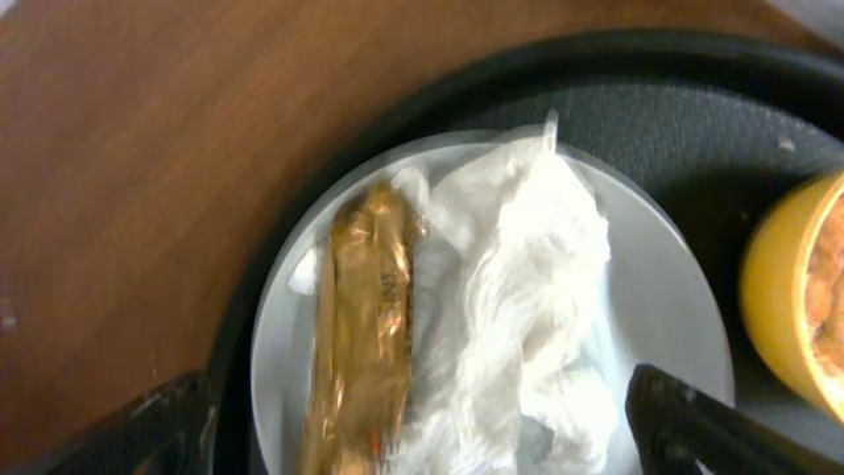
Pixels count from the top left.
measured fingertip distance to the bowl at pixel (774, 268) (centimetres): 14.1
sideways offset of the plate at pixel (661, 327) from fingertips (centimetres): 10.0 to the right
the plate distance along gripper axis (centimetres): 7.2
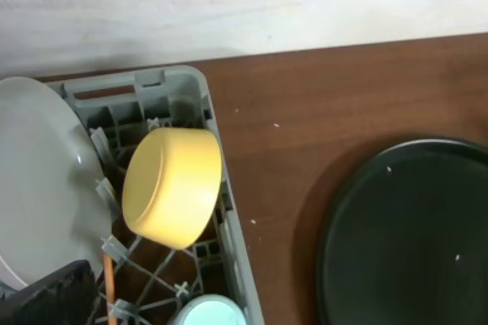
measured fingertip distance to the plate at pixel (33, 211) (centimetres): 32.4
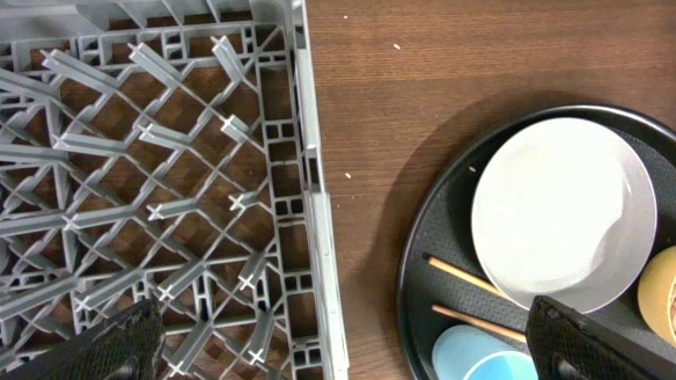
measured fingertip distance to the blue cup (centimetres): 24.0
